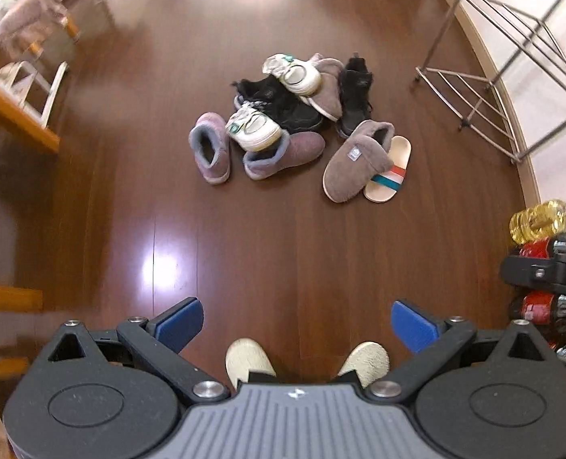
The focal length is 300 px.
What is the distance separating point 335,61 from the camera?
79.0 centimetres

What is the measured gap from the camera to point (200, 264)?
82.1 centimetres

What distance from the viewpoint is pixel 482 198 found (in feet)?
2.726

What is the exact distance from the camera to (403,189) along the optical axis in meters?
0.844

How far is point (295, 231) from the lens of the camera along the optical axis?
830mm

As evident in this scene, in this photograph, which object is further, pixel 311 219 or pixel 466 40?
pixel 466 40

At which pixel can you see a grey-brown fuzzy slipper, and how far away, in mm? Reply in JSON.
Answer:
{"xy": [357, 162], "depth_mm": 759}

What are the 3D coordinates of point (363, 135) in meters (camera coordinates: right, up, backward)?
(0.210, 0.248, -0.742)

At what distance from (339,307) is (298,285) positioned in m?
0.127

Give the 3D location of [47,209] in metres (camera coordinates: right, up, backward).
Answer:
(-0.900, 0.077, -0.880)

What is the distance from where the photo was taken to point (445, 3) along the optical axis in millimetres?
1053

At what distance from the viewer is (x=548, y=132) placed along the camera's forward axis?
2.144 ft

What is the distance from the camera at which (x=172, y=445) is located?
42 mm

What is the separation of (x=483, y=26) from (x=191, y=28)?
49.11 inches

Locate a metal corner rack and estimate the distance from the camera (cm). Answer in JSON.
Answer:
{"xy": [496, 85], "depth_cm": 86.2}

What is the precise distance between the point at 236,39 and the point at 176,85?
302 mm

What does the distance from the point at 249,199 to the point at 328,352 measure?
18.97 inches

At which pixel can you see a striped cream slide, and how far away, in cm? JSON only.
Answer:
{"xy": [389, 170], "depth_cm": 79.5}

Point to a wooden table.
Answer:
(12, 122)

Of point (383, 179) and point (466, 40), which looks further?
point (466, 40)

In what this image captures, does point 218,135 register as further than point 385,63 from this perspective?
No
